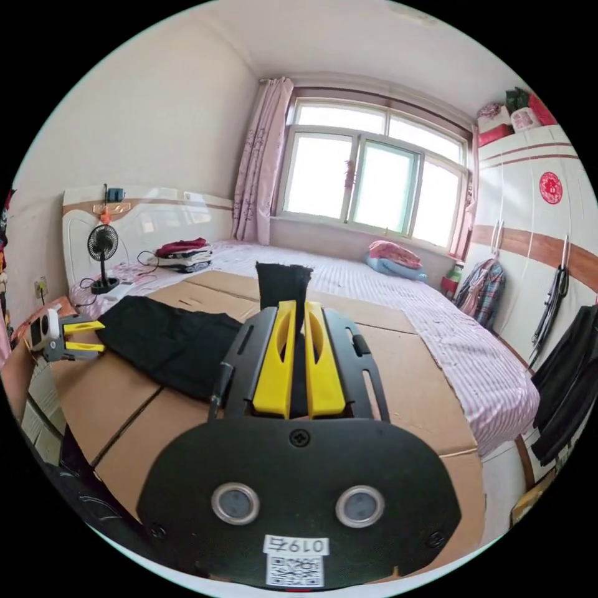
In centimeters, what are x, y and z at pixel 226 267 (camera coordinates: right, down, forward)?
(-54.4, -25.1, 119.4)

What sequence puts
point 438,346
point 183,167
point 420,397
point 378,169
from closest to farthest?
point 420,397
point 438,346
point 183,167
point 378,169

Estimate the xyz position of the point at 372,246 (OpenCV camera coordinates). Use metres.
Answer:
(0.837, -0.638, 1.874)

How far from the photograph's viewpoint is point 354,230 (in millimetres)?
2166

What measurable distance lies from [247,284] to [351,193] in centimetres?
223.1

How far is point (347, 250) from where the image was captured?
225.7 centimetres

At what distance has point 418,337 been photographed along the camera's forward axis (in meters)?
0.611

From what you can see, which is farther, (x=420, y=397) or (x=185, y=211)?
(x=185, y=211)

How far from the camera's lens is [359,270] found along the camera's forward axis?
170.2 centimetres

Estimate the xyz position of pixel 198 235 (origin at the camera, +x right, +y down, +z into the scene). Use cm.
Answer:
(-114.0, -73.4, 166.3)

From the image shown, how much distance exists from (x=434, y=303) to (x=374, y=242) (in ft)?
3.662

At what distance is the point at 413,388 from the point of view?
360mm

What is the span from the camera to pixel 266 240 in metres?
2.279

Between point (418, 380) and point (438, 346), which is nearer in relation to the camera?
point (418, 380)

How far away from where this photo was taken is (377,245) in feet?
5.919

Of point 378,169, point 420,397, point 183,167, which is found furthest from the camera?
point 378,169

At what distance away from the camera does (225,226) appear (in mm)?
2087

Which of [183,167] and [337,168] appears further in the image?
[337,168]

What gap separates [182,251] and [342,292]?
1.051 m

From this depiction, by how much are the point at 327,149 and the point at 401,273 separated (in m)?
2.130

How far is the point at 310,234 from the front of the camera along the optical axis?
228.6 centimetres

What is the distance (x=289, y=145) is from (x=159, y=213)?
218.6 centimetres

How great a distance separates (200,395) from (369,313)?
0.718 m
